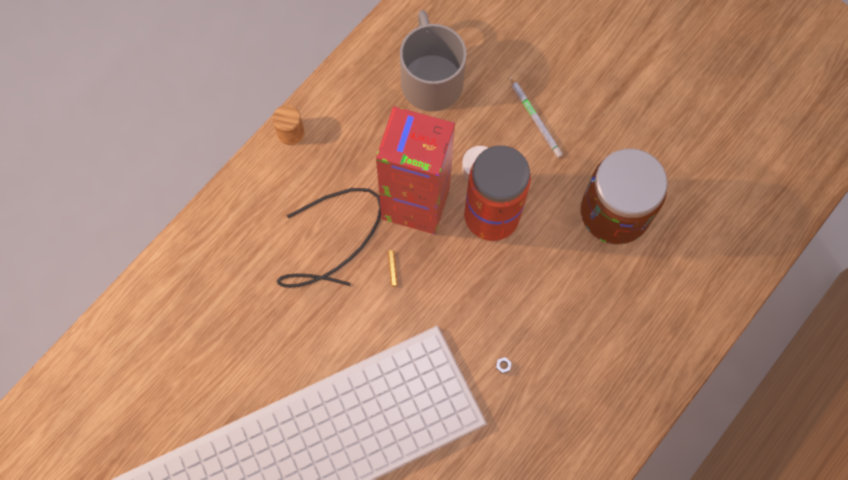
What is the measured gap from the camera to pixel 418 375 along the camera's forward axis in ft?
3.992

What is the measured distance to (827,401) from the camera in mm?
1346

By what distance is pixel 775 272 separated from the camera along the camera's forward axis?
4.175 ft

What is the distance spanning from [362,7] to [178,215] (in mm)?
985

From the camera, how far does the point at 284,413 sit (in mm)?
1199

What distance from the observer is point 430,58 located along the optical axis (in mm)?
1353

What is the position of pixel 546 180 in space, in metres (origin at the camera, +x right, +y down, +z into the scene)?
(0.154, -0.075, 1.307)

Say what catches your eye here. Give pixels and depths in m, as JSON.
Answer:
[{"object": "cylinder", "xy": [288, 124], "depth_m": 1.275}, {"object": "pencil", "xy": [536, 119], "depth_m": 1.324}]

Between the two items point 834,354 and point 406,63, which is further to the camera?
point 834,354

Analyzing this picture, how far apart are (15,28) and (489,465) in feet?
4.832

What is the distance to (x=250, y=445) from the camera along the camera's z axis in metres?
1.191

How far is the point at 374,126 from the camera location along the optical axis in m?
1.328

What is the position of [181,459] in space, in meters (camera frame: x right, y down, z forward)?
(-0.276, 0.250, 1.185)

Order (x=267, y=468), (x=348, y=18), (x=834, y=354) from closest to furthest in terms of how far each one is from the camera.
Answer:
(x=267, y=468), (x=834, y=354), (x=348, y=18)

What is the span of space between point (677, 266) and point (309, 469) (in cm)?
50.4

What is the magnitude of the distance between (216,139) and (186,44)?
22.2 centimetres

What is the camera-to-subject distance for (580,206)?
129.0 centimetres
